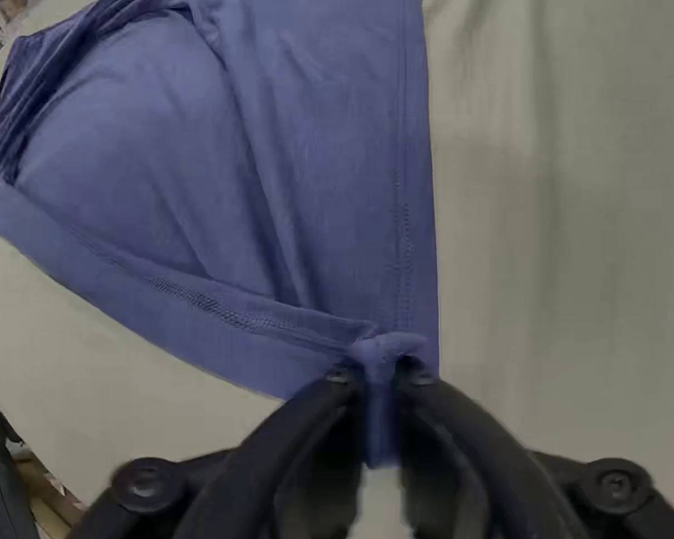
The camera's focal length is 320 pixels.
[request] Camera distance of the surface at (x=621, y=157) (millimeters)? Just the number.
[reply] 123
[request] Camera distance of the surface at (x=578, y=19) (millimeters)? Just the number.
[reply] 146
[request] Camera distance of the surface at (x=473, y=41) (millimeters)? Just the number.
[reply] 148
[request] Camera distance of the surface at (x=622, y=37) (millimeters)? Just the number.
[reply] 136
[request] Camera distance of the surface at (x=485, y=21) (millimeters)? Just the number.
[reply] 152
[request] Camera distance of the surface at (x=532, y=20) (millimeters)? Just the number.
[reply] 149
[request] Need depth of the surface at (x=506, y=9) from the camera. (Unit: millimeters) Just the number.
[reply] 154
